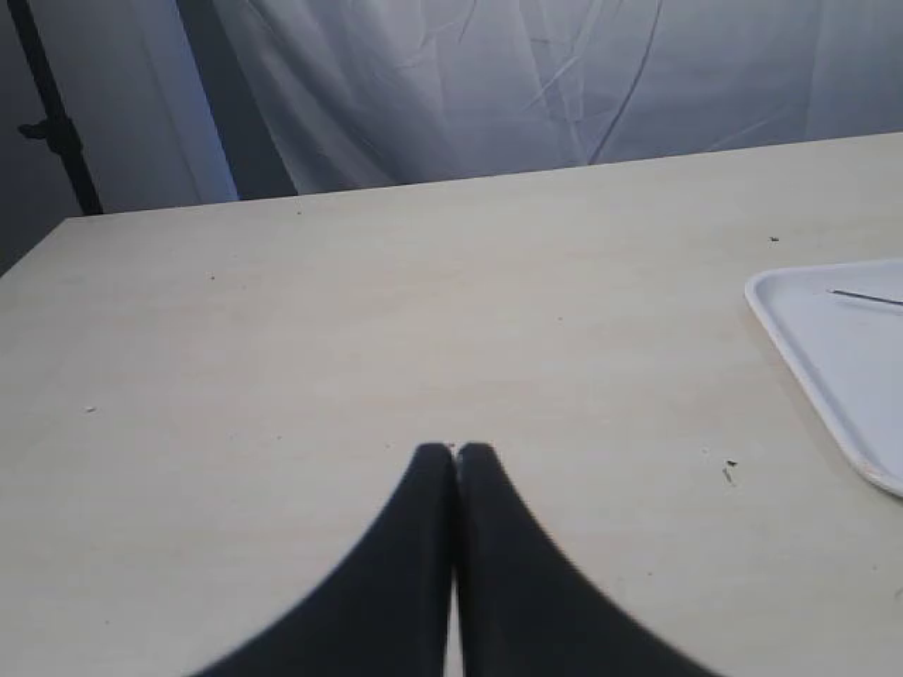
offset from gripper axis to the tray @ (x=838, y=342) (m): 0.221 right and 0.088 down
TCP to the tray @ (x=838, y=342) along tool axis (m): 0.269
